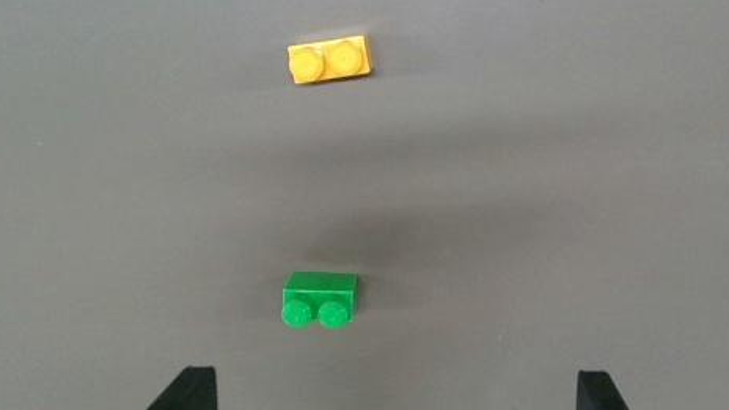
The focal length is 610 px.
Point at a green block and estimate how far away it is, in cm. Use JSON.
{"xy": [324, 296], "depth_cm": 53.6}
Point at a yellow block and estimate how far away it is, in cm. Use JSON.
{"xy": [333, 58], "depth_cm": 48.6}
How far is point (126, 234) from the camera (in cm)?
55.8
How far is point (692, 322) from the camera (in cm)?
60.0
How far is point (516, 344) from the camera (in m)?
0.600
